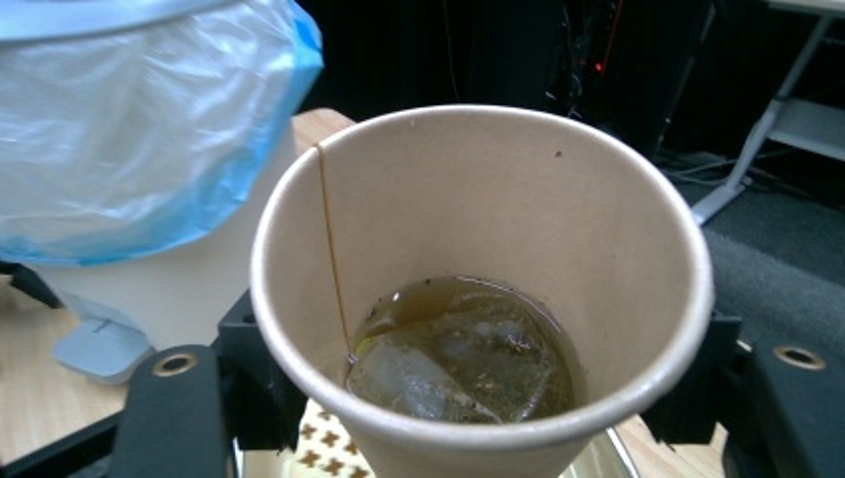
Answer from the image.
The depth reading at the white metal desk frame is 143.6 cm.
